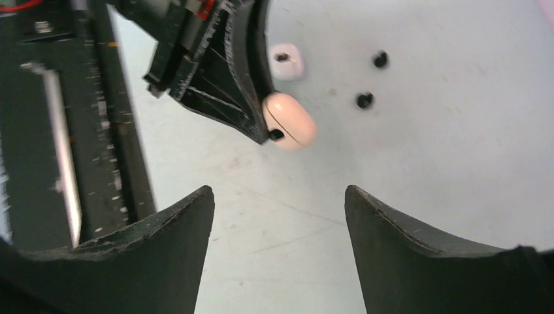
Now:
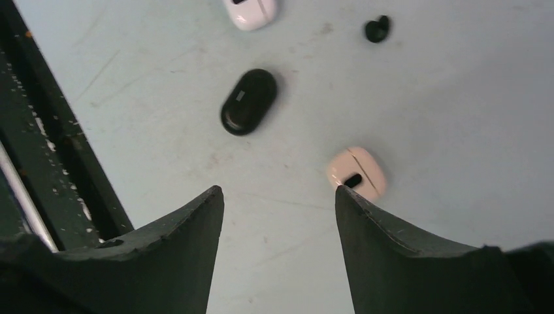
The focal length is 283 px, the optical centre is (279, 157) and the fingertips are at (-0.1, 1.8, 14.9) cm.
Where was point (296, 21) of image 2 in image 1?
[313, 83]
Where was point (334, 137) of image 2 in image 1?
[328, 164]
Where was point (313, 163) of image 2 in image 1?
[310, 180]
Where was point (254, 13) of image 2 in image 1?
[287, 71]
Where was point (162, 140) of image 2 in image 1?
[199, 139]
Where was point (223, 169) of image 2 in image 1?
[241, 170]
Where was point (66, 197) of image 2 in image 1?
[103, 167]
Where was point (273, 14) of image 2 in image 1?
[299, 74]
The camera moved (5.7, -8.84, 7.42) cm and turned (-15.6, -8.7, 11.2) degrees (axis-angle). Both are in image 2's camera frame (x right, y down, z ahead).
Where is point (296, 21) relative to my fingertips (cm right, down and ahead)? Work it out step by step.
In image 1: (313, 83)
Lens distortion: small
Corrected for the turn = (313, 83) rotated by (15.6, 8.7, -11.2) degrees = (339, -22)
Shift in x = 339 - 296 = 43 px
Pixels from centre = 339 - 279 = 60 px
Depth = (focal length * move right - pixels from centre * move ahead) / shift = (283 * 5.7 - 60 * 7.42) / 43 = (1613.1 - 445.2) / 43 = 1167.9 / 43 = 27.2 cm
Right of the camera = (x - centre x) * depth / focal length = (296 - 279) * 27.2 / 283 = 1.6 cm
Down from the camera = (y - centre y) * depth / focal length = (21 - 157) * 27.2 / 283 = -13.1 cm
From the fingertips = (right, down, depth) - fingertips = (1.6, -13.1, 27.2) - (-0.1, 1.8, 14.9) = (1.7, -14.9, 12.3) cm
Between the fingers? no
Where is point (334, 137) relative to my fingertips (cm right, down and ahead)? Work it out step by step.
In image 1: (328, 164)
Lens distortion: small
Corrected for the turn = (328, 164) rotated by (15.6, 8.7, -11.2) degrees = (369, 69)
Shift in y = 69 - 137 = -68 px
Pixels from centre = 69 - 157 = -88 px
Depth = (focal length * move down - pixels from centre * move ahead) / shift = (283 * (-8.84) - (-88) * 7.42) / (-68) = (-2501.72 - (-652.96)) / (-68) = -1848.76 / (-68) = 27.2 cm
Right of the camera = (x - centre x) * depth / focal length = (334 - 279) * 27.2 / 283 = 5.3 cm
Down from the camera = (y - centre y) * depth / focal length = (137 - 157) * 27.2 / 283 = -1.9 cm
From the fingertips = (right, down, depth) - fingertips = (5.3, -1.9, 27.2) - (-0.1, 1.8, 14.9) = (5.4, -3.7, 12.3) cm
Between the fingers? no
